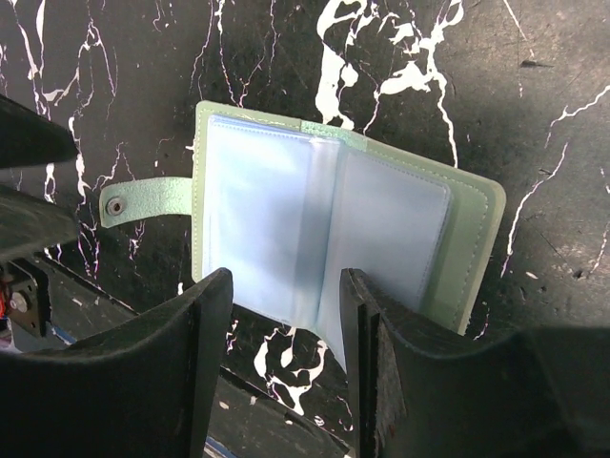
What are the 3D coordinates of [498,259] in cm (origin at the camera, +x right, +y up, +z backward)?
(7.7, -1.0, -14.8)

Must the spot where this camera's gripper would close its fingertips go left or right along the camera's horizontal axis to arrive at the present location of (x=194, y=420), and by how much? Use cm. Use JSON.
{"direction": "left", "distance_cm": 1.9}

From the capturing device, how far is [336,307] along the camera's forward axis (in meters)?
0.173

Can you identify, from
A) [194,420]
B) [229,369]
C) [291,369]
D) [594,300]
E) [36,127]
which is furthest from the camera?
[229,369]

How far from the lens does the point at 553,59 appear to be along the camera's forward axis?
0.403 feet

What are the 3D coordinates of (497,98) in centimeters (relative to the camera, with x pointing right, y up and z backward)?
(6.8, 4.8, -13.3)

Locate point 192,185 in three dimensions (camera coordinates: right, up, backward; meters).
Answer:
(-0.062, 0.026, -0.205)

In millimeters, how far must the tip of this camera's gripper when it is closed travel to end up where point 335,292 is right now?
34

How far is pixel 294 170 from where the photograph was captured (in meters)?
0.165

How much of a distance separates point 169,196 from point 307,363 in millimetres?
120

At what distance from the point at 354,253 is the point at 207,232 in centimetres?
8.4

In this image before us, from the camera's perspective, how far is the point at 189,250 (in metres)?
0.223

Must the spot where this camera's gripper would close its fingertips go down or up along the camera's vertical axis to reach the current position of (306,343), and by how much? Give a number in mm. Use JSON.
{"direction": "down", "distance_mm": 43}

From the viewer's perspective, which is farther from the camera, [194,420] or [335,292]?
[335,292]

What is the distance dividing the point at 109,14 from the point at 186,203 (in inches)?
4.29

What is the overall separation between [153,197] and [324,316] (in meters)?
0.111

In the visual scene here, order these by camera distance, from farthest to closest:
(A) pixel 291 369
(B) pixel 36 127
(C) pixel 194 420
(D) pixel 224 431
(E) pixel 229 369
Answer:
(D) pixel 224 431, (E) pixel 229 369, (A) pixel 291 369, (B) pixel 36 127, (C) pixel 194 420

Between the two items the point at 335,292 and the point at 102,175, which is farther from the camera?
the point at 102,175

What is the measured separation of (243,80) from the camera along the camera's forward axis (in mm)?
175

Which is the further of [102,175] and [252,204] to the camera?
[102,175]

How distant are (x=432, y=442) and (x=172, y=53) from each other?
0.656 ft

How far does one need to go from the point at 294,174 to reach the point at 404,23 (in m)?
0.072

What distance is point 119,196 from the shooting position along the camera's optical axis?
19.1cm

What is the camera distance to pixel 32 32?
0.230 metres

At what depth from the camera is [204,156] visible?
18.2 cm

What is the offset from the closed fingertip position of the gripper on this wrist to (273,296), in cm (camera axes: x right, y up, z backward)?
(-0.8, -1.5, -4.0)

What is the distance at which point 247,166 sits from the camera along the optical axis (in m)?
0.174
